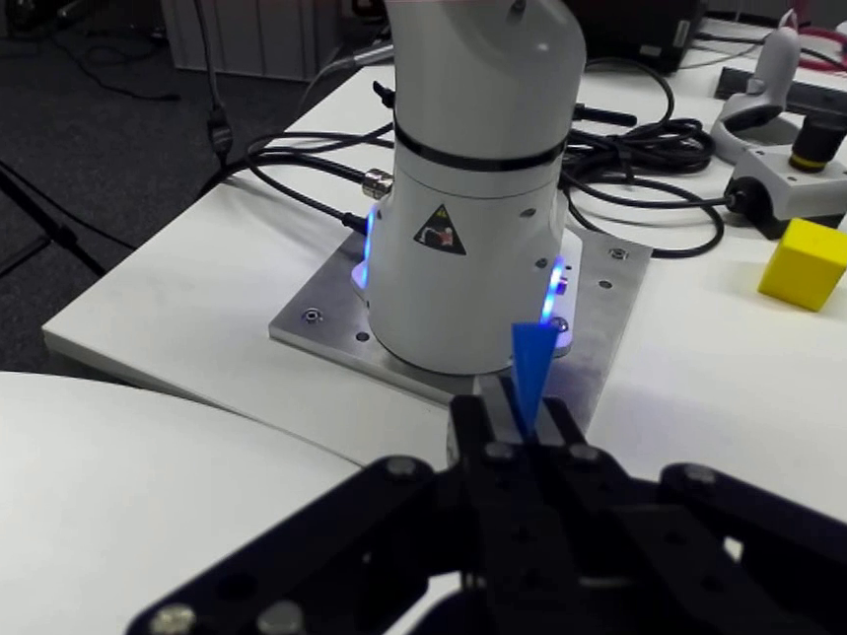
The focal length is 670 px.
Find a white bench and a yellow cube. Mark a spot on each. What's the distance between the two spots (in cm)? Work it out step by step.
White bench: pixel (200, 287), depth ≈ 59.0 cm
Yellow cube: pixel (809, 264), depth ≈ 55.0 cm
Offset in the image plane ≈ 50.5 cm
Depth offset = 59.0 − 55.0 = 4.0 cm
Straight-line distance = √(offset in the image plane² + depth offset²) = √(50.5² + 4.0²) = 50.7 cm
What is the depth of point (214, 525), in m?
0.422
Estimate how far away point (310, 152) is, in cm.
74.8
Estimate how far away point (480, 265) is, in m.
0.442
